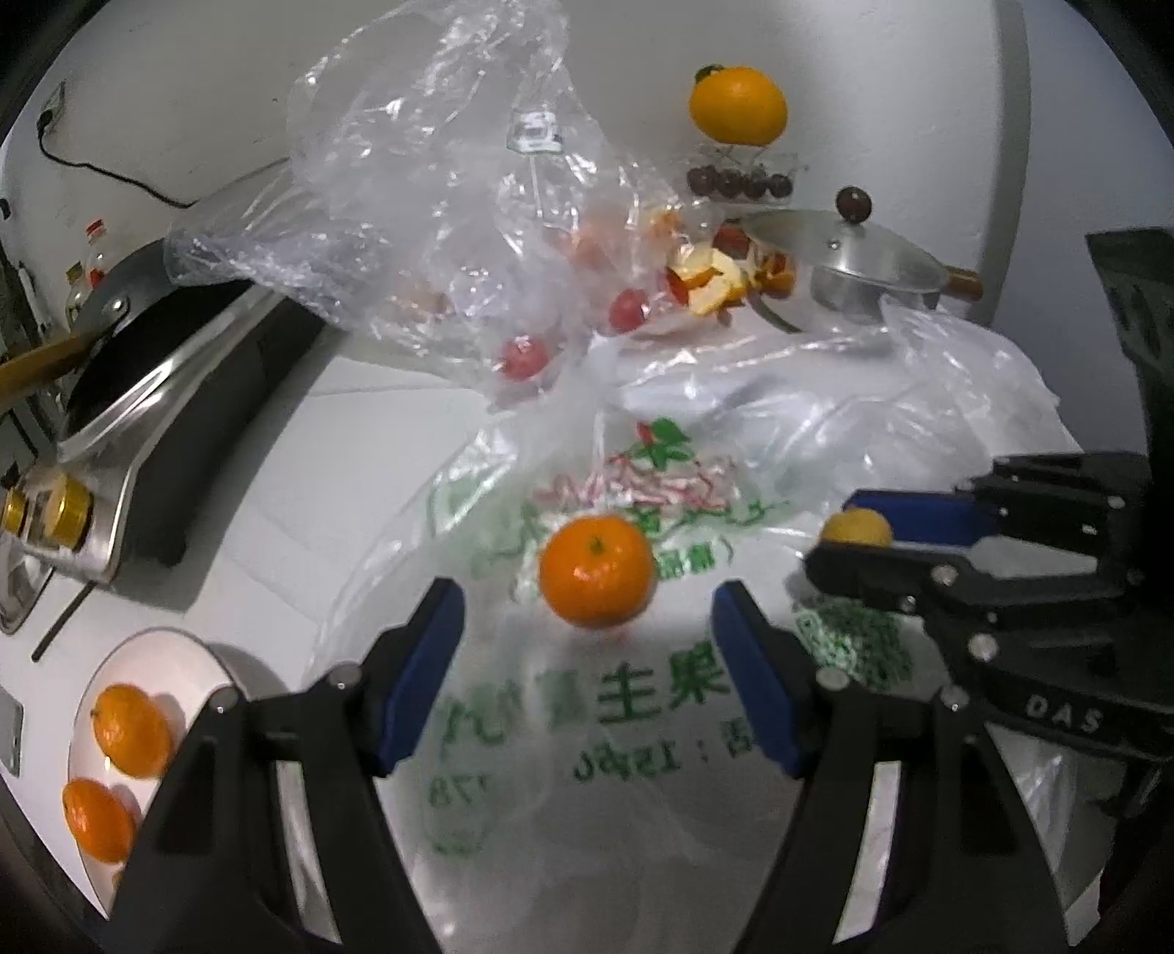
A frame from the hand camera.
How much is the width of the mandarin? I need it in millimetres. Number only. 40
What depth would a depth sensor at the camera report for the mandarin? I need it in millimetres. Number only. 141
